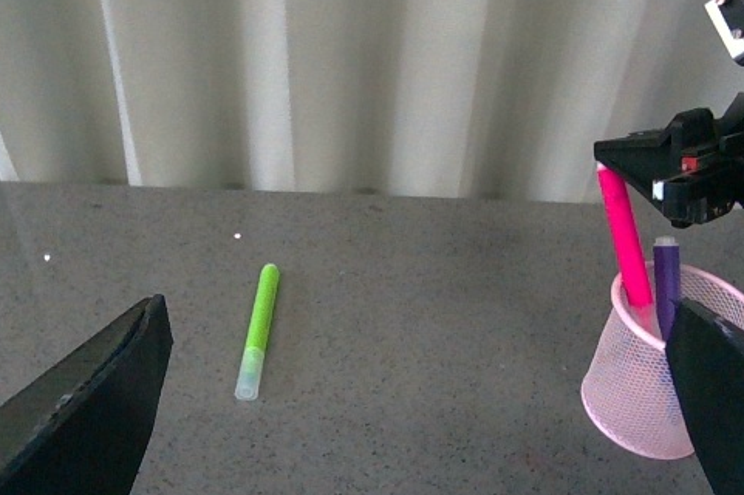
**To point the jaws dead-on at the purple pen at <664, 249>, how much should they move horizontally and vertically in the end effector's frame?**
right 191 mm, down 162 mm

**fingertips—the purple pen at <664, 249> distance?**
353 mm

